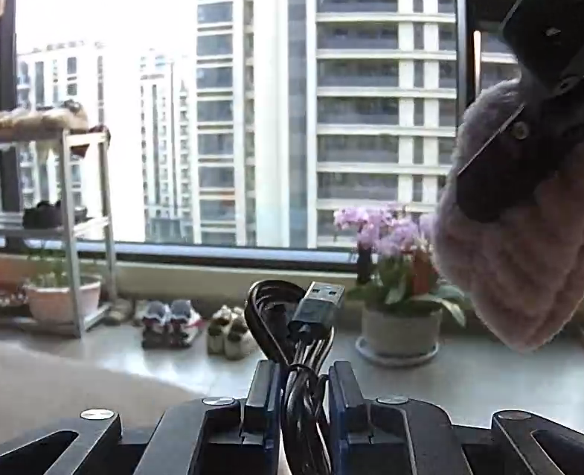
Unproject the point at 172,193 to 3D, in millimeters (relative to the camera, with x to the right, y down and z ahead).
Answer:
(-493, -183, 2259)

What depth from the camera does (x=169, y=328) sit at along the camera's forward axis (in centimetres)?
188.6

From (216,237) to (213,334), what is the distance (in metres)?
0.53

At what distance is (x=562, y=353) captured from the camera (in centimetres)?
173.8

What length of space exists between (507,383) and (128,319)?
139.9 centimetres

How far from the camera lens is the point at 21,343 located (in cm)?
185.8

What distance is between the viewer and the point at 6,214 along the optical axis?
2245mm

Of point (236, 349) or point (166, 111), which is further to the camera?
point (166, 111)

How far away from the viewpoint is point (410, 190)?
2.10 m

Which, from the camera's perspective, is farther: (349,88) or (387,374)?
(349,88)

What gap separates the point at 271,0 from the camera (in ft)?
6.62

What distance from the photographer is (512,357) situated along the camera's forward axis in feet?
5.67

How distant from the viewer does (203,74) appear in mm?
2131

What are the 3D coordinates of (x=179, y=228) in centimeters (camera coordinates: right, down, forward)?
(-46.7, -3.6, 229.0)

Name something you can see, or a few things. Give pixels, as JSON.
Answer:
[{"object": "balcony window", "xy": [268, 4]}]

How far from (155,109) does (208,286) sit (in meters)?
0.75

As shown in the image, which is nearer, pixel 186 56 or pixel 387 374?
pixel 387 374

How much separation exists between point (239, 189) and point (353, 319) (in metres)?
0.68
